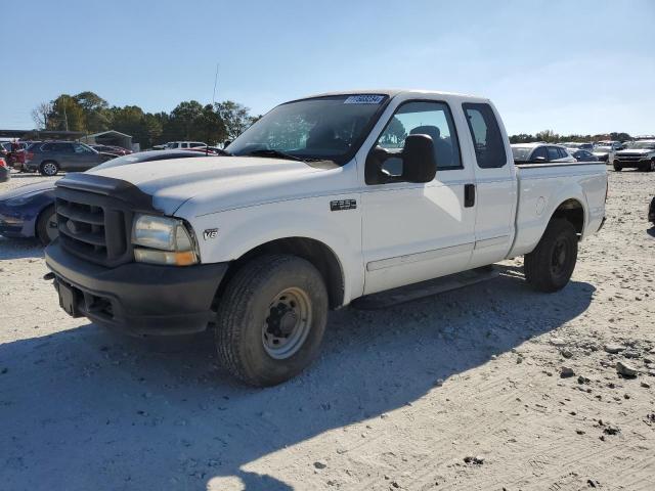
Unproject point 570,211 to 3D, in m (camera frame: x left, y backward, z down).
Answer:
(-2.80, -5.95, -0.39)

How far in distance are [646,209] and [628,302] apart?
30.1 feet

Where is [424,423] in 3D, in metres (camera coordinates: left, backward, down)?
(-0.57, -3.05, 1.05)

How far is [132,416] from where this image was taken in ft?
9.88

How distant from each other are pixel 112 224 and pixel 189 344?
1.20m

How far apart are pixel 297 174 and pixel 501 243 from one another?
2.40 m

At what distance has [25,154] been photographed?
24.5m

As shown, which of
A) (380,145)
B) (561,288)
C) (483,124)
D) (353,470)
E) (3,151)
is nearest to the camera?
(353,470)

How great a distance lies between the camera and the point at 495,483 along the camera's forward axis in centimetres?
251

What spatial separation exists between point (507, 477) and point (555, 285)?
351 cm

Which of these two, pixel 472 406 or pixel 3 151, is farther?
pixel 3 151

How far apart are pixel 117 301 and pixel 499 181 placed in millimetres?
3381

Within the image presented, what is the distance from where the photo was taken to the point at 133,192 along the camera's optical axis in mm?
2988

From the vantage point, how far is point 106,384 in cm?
338

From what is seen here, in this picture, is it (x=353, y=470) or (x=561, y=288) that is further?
(x=561, y=288)

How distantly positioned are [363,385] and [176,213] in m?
1.69

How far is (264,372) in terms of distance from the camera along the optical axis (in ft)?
10.7

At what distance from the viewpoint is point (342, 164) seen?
11.7 feet

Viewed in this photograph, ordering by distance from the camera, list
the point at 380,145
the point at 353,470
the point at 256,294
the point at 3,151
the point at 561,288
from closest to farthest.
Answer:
the point at 353,470 → the point at 256,294 → the point at 380,145 → the point at 561,288 → the point at 3,151

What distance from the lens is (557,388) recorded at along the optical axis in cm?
350

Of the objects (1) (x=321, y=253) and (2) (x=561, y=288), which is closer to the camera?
(1) (x=321, y=253)

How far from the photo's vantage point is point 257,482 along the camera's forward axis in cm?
248

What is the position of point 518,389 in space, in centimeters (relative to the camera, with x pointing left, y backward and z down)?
(-129, -349, 97)
